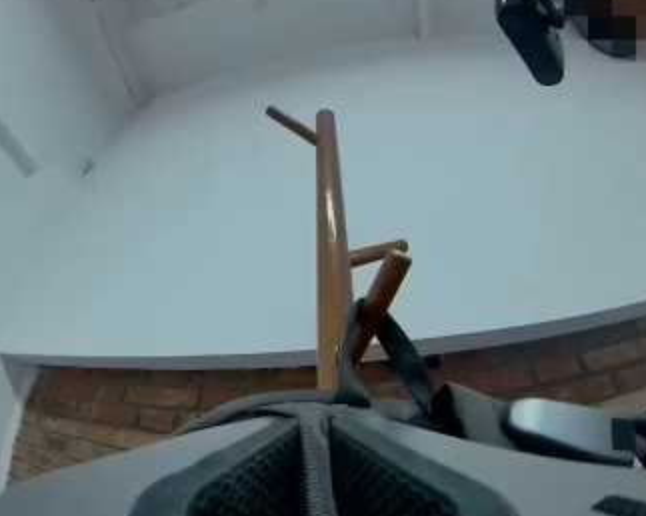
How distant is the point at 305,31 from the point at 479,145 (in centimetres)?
126.3

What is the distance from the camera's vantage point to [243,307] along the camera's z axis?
0.59 meters

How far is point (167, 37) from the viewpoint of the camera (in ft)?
4.62

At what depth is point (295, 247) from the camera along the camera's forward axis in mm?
661

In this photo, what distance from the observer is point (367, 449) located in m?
0.08

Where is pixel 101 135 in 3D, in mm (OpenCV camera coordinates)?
(-1175, -665, 1329)

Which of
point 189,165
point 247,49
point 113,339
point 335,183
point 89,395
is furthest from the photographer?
point 247,49

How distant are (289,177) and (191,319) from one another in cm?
46.1

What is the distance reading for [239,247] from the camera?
2.289 feet

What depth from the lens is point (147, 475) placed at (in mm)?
60

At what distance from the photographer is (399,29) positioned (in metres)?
1.41

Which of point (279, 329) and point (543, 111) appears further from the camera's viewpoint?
point (543, 111)

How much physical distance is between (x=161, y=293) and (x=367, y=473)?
2.304ft

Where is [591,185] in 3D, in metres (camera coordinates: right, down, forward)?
(0.674, -0.190, 0.606)

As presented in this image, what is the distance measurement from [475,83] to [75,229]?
1613 mm

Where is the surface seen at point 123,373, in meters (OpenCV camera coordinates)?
(-0.545, 0.310, 0.696)

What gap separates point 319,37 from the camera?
146.2 cm

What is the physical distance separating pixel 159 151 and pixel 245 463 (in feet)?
4.45

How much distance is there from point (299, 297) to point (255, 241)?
0.20 meters

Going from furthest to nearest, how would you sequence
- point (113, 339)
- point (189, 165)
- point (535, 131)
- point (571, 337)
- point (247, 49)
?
point (247, 49), point (189, 165), point (535, 131), point (113, 339), point (571, 337)

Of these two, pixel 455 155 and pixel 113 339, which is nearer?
pixel 113 339

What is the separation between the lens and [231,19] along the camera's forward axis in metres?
1.37

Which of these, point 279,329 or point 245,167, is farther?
point 245,167
